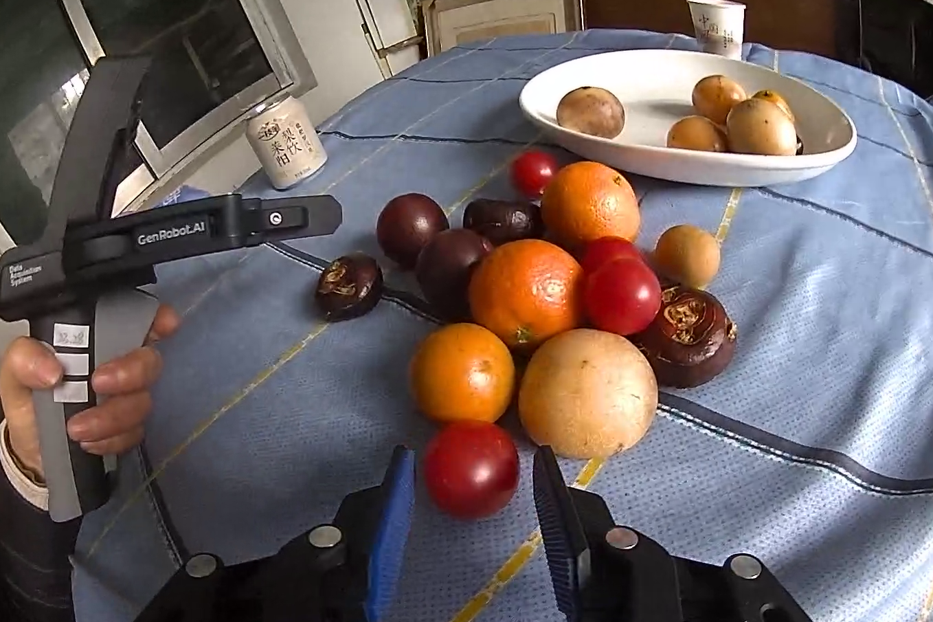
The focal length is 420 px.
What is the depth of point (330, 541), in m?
0.07
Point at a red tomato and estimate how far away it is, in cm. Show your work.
Location: (470, 464)
Endpoints: (470, 420), (470, 518)
Size in pixels = 518 - 420 = 98 px
Real size ≈ 3.0 cm
Distance = focal length · real size / size in pixels = 420 · 3.0 / 98 = 12.9 cm
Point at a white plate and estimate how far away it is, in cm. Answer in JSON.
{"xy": [653, 82], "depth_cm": 31.2}
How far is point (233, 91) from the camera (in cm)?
106.2
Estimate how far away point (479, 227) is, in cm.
19.5
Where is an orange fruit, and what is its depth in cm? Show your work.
Location: (527, 287)
Endpoints: (468, 294), (581, 294)
Size in pixels = 581 - 468 = 113 px
Real size ≈ 4.1 cm
Distance = focal length · real size / size in pixels = 420 · 4.1 / 113 = 15.2 cm
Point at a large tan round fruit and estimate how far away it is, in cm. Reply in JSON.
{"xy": [589, 386], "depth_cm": 12.5}
